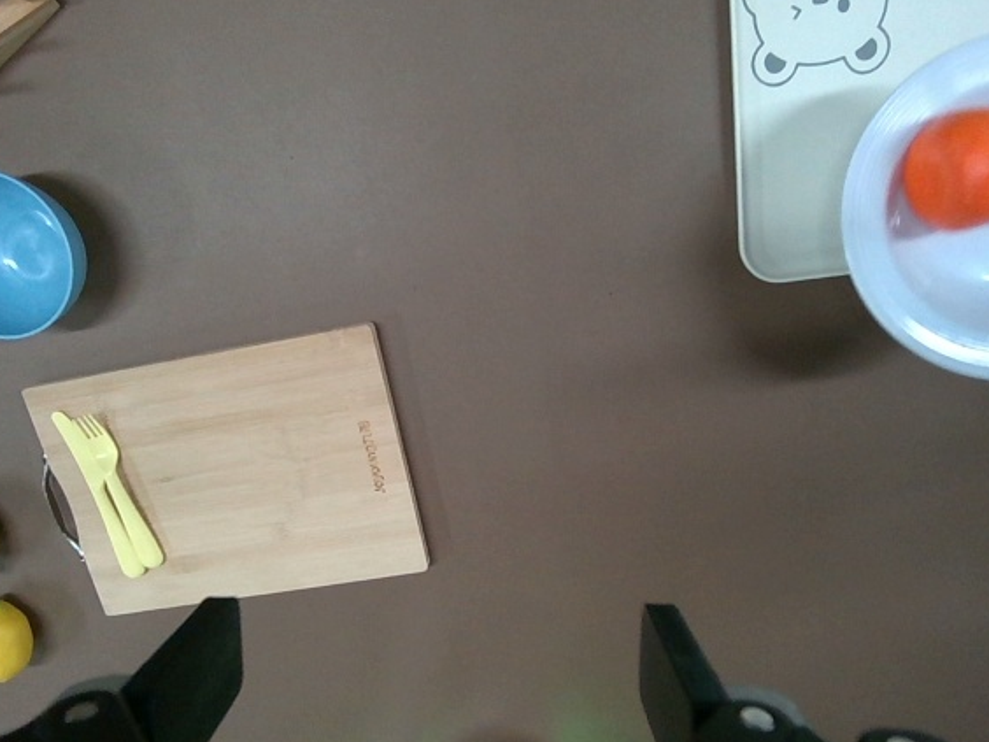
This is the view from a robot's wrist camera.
Question: The orange at (972, 165) — how far ahead of the fingertips along the approach axis?
Options: 0.446 m | 0.261 m | 0.153 m
Answer: 0.261 m

Question: Report the horizontal and vertical correction that brings the gripper in line with the orange at (972, 165).
Options: right by 0.306 m, down by 0.173 m | left by 0.306 m, up by 0.173 m | left by 0.306 m, down by 0.173 m | right by 0.306 m, up by 0.173 m
Answer: right by 0.306 m, up by 0.173 m

